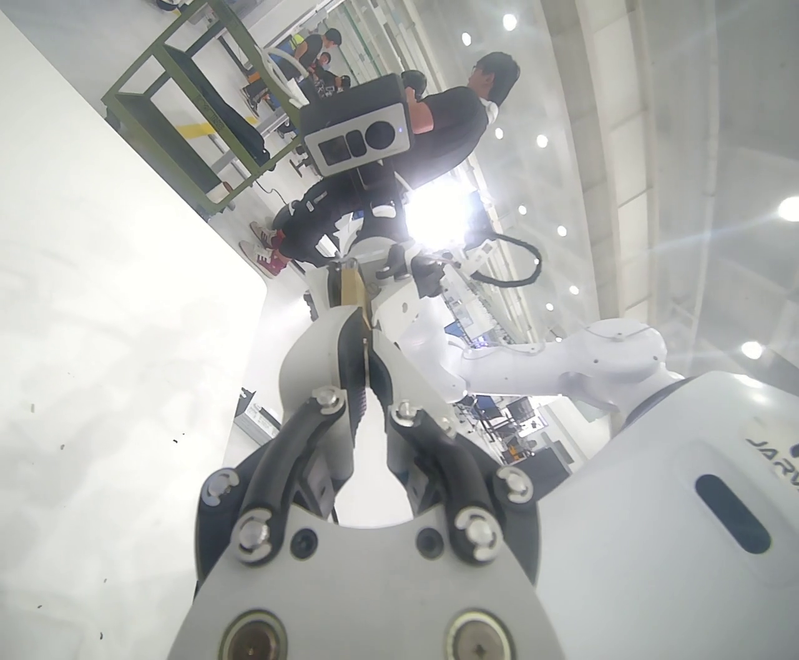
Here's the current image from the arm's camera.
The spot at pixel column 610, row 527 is 30 cm above the table.
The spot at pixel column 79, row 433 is 0 cm above the table.
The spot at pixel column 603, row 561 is 28 cm above the table.
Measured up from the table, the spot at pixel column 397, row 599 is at 25 cm.
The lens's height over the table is 28 cm.
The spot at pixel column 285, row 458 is 23 cm above the table.
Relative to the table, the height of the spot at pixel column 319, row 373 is 23 cm.
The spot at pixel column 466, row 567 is 26 cm above the table.
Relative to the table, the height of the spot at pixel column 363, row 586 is 24 cm.
